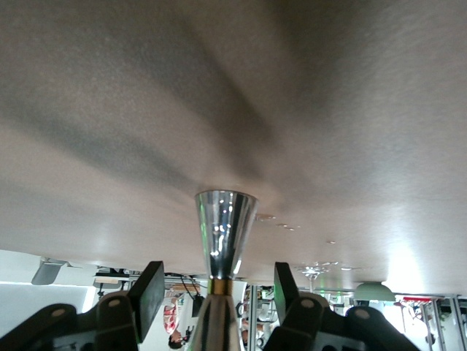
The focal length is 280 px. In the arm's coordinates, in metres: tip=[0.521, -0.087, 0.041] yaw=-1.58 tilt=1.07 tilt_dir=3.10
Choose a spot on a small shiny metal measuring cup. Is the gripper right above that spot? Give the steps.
Small shiny metal measuring cup: pixel (225, 223)
Going straight down, the gripper lands at: (218, 285)
Error right in the image ~ 0.003 m
Error up in the image ~ 0.015 m
Image right, in the arm's axes = (cos(yaw), sin(yaw)) = (cos(-1.58), sin(-1.58)) = (-0.009, -1.000)
Image up, in the arm's axes = (-sin(yaw), cos(yaw)) = (1.000, -0.009)
Move = error right * image right + error up * image up = 0.003 * (-0.009, -1.000) + 0.015 * (1.000, -0.009) = (0.015, -0.003) m
New position = tip + move = (0.521, -0.087) + (0.015, -0.003) = (0.536, -0.090) m
Length of the move = sqrt(0.015**2 + (-0.003)**2) = 0.015 m
Lined up (within 0.02 m)? 0.015 < 0.02, so yes
